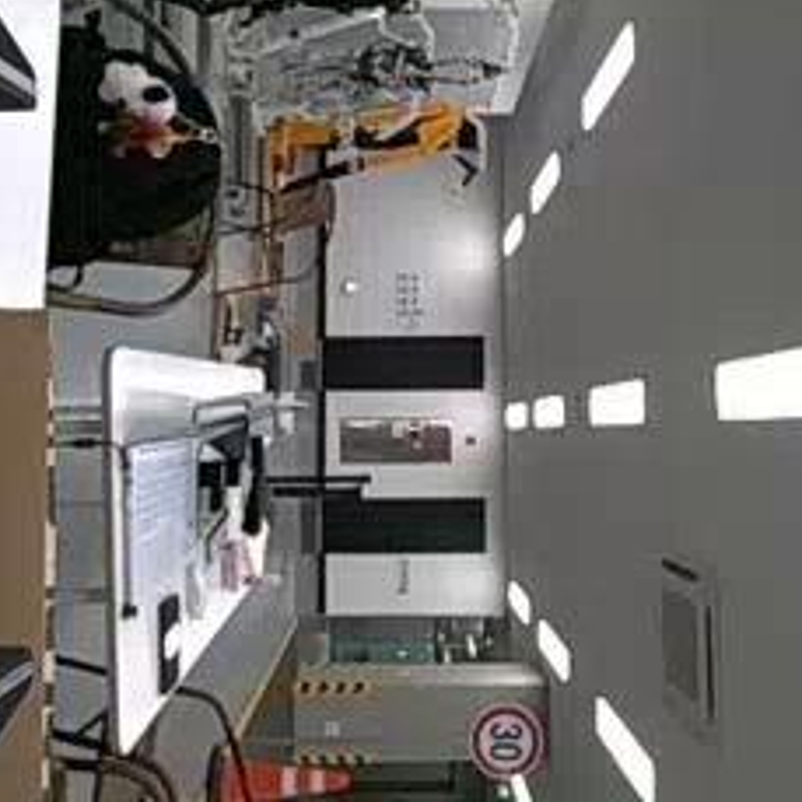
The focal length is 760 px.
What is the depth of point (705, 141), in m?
3.93
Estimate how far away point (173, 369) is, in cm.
136.9
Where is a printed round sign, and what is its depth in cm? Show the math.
Position in the image: (506, 740)
Endpoints: (470, 751), (541, 733)
Apparent span = sqrt((541 - 470)^2 + (751 - 733)^2) = 73 px
Physical span: about 45.8 cm
Distance from the camera = focal length * physical span / apparent span = 760 * 45.8 / 73 = 476.8 cm
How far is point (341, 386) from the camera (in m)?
9.18
